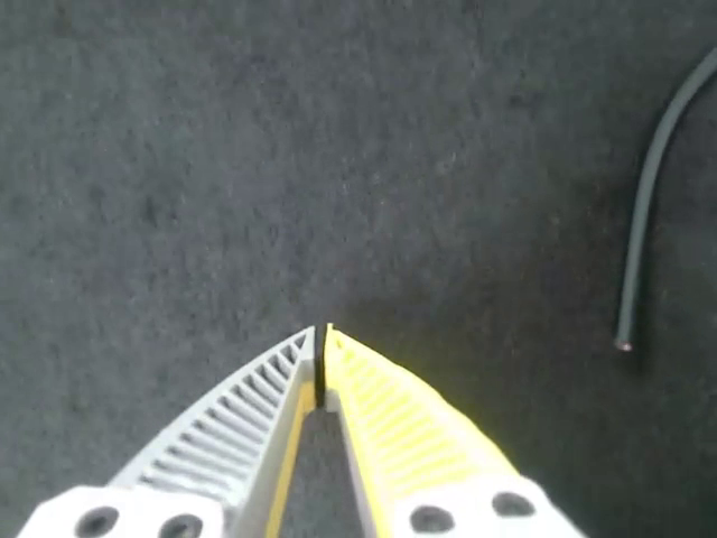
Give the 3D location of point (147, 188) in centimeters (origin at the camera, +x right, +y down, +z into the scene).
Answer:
(-5.8, -2.2, 14.9)

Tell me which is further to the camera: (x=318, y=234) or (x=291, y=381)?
(x=318, y=234)

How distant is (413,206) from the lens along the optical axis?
141 millimetres

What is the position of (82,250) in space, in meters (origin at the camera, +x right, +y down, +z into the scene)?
(-0.076, -0.004, 0.148)

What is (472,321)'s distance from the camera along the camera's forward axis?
0.14 metres

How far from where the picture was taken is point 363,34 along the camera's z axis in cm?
14.8

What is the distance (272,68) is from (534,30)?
0.07 metres

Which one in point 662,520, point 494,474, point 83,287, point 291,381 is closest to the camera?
point 494,474

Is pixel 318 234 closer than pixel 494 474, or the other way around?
pixel 494 474

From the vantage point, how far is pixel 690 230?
13.3 centimetres

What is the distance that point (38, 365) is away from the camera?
146 mm

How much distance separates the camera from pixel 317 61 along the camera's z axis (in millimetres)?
148

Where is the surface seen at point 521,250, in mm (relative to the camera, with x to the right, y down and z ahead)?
(47, -4, 136)

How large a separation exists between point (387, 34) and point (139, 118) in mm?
76

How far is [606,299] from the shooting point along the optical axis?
13.3cm

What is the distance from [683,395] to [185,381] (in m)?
0.13

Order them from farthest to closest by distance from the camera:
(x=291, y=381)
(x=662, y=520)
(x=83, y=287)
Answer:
(x=83, y=287) > (x=662, y=520) > (x=291, y=381)

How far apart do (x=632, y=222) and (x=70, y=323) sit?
15.7cm

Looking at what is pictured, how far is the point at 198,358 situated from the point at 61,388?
41 mm

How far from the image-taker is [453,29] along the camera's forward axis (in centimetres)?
14.5

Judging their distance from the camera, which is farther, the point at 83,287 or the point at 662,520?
the point at 83,287

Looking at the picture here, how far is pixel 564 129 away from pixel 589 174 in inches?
0.55

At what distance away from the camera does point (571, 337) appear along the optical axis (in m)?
0.13
